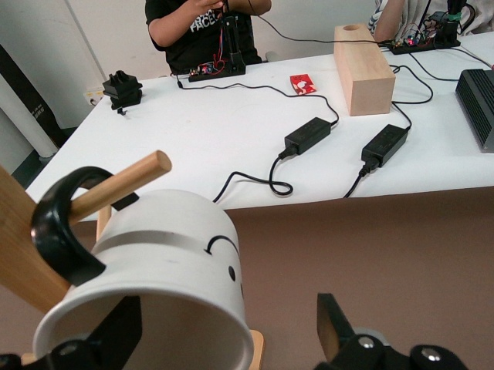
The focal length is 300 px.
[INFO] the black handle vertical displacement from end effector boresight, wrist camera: Up 43 millimetres.
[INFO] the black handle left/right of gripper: Left.
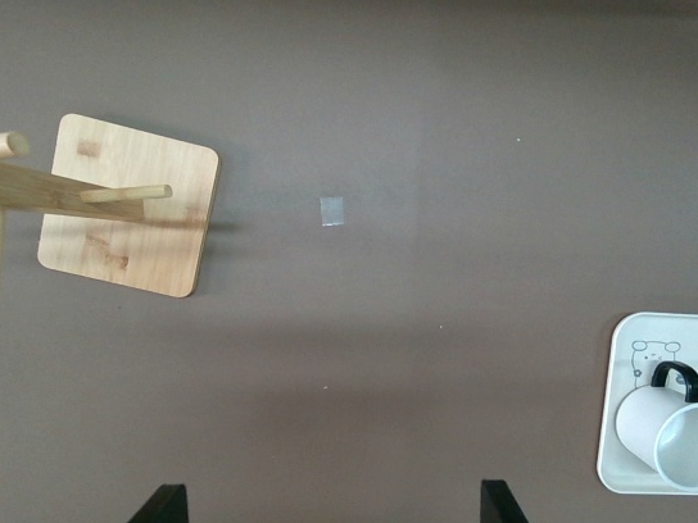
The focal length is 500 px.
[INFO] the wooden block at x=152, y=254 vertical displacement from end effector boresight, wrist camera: Up 84 millimetres.
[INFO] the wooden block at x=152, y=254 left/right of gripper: Left.
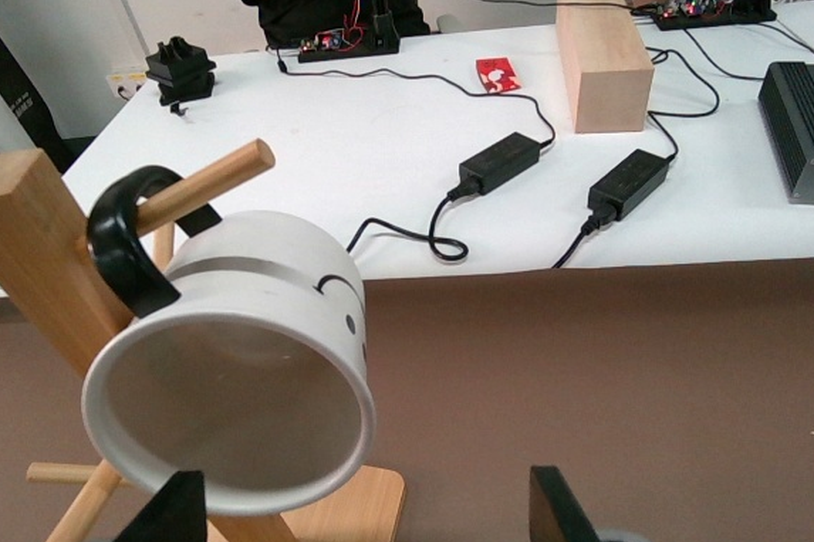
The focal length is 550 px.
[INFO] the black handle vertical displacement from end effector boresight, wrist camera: Up 63 millimetres.
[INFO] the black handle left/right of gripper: Left.
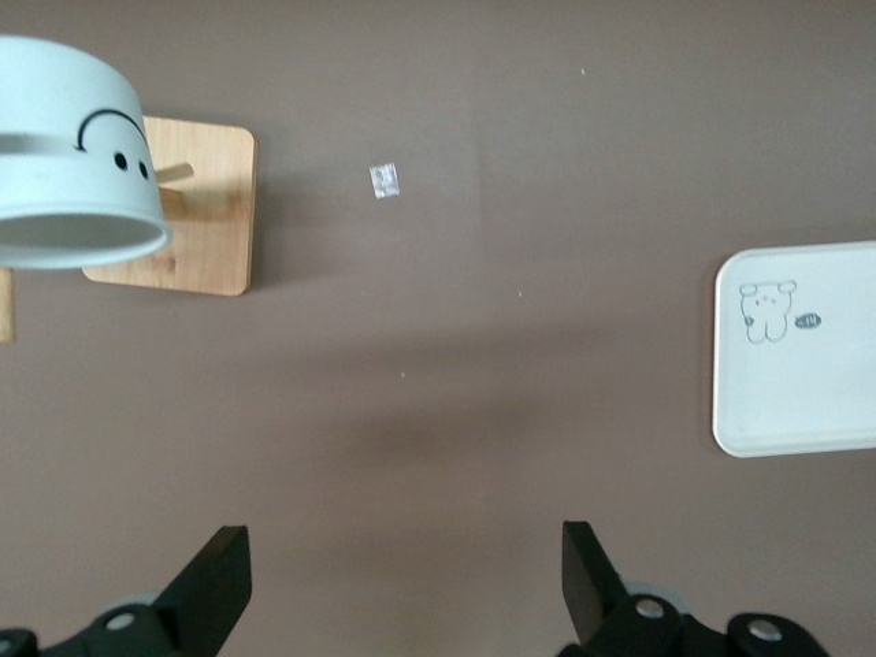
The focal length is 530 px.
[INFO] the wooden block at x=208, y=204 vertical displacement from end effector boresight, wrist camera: Up 157 millimetres.
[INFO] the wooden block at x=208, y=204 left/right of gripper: Left.
